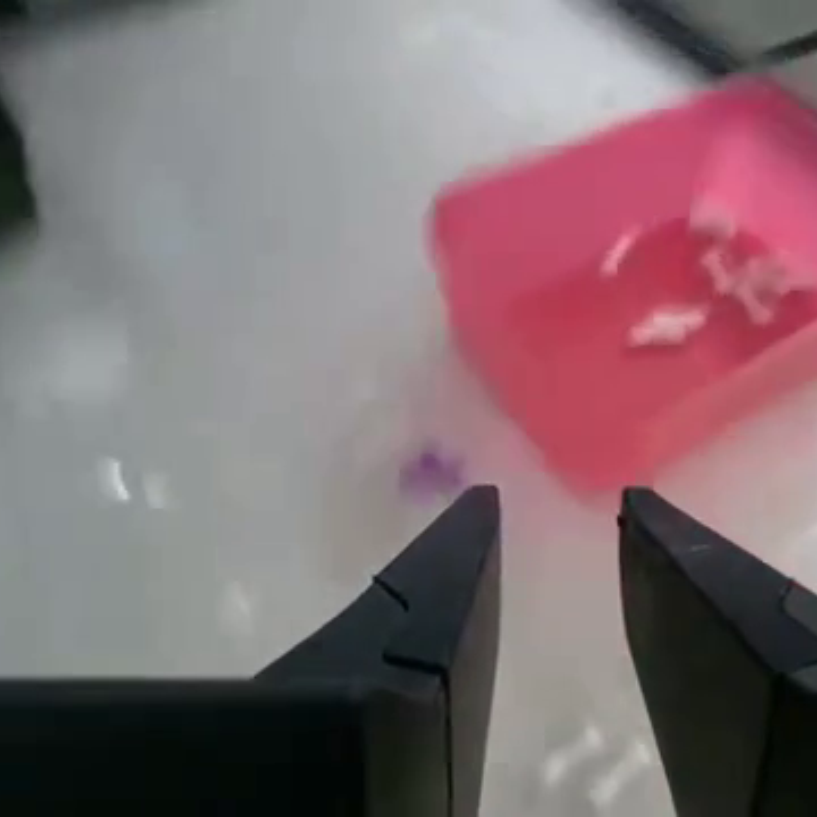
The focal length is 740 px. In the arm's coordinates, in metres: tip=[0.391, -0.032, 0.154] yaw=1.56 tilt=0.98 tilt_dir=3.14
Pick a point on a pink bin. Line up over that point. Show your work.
Pink bin: at (713, 298)
Where the gripper would land: (540, 746)
Error right in the picture ≈ 0.085 m
Error up in the picture ≈ 0.193 m
Picture right, in the arm's axes = (cos(yaw), sin(yaw)) = (cos(1.56), sin(1.56)) = (0.011, 1.000)
Picture up, in the arm's axes = (-sin(yaw), cos(yaw)) = (-1.000, 0.011)
Move = error right × picture right + error up × picture up = 0.085 × (0.011, 1.000) + 0.193 × (-1.000, 0.011) = (-0.192, 0.087) m
New position = tip + move = (0.391, -0.032) + (-0.192, 0.087) = (0.199, 0.055) m
Distance to move = √((-0.192)² + 0.087²) = 0.211 m
Lined up before the move (within 0.02 m)? 0.211 ≥ 0.02, so no
